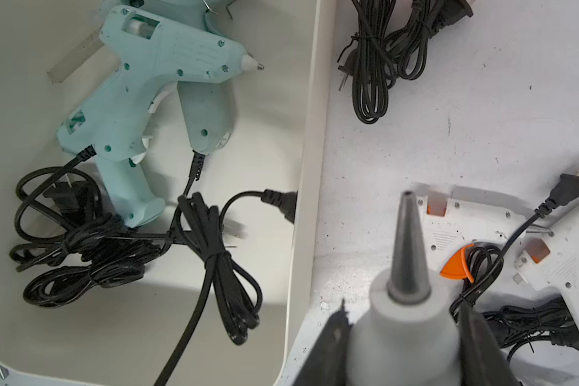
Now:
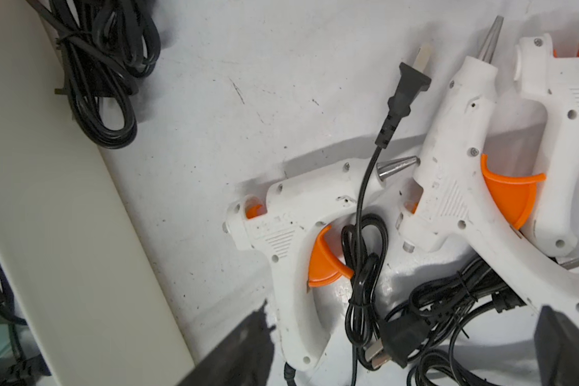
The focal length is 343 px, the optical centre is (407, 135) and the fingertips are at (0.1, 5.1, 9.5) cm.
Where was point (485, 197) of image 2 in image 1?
out of view
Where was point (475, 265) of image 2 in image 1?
[549, 309]
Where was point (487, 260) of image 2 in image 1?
[573, 312]
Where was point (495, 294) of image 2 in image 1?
[552, 332]
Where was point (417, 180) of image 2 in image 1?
[548, 244]
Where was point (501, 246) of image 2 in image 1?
out of view
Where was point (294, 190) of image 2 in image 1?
[468, 211]
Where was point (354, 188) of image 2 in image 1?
[510, 231]
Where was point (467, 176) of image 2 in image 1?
out of view
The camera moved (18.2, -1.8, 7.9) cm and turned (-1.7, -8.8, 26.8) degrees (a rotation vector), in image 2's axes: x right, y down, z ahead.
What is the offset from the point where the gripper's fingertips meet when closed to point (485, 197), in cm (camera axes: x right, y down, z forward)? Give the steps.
Same point in image 1: out of view, so can't triangulate
Depth ≈ 17.9 cm
Right of the camera ≈ 4.1 cm
Down from the camera ≈ 3.0 cm
Offset = (right, down, depth) − fingertips = (4.1, 3.0, 17.9) − (0.1, 5.1, 9.5) = (4.0, -2.1, 8.4) cm
Between the fingers? no
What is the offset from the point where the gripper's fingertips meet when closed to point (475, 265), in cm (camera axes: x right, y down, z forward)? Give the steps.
Same point in image 1: (549, 309)
Lens distortion: small
Without the rotation = (549, 309) rotated by (1.7, 8.8, -26.8) degrees = (681, 211)
Shift in x = 681 − 475 = 206 px
Pixels from centre = 681 − 407 = 274 px
Depth = (focal length × move right − pixels from centre × move ahead) ÷ shift = (343 × 18.2 − 274 × 7.9) ÷ 206 = (6242.6 − 2164.6) ÷ 206 = 4078 ÷ 206 = 19.8 cm
Right of the camera ≈ 3.9 cm
Down from the camera ≈ 7.0 cm
Offset = (right, down, depth) − fingertips = (3.9, 7.0, 19.8) − (0.1, 5.1, 9.5) = (3.8, 1.9, 10.3) cm
Between the fingers? no
